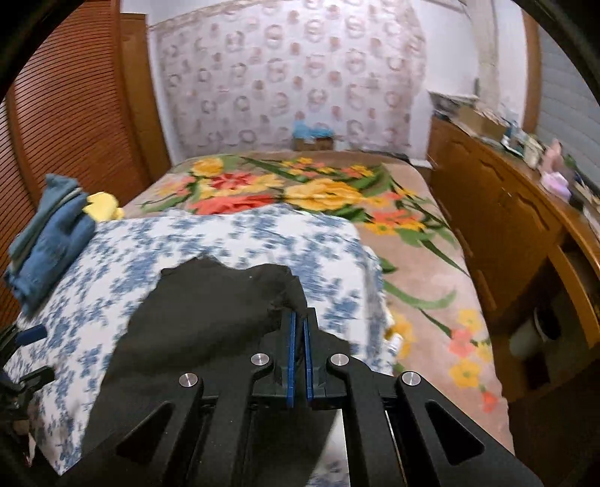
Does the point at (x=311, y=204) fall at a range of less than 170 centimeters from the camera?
yes
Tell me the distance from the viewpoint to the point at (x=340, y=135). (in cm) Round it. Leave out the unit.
174
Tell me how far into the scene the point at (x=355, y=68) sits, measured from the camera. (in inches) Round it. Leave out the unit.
52
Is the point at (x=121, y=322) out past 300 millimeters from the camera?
no
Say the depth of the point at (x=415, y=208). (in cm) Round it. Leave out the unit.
83
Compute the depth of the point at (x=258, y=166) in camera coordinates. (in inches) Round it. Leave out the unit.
45
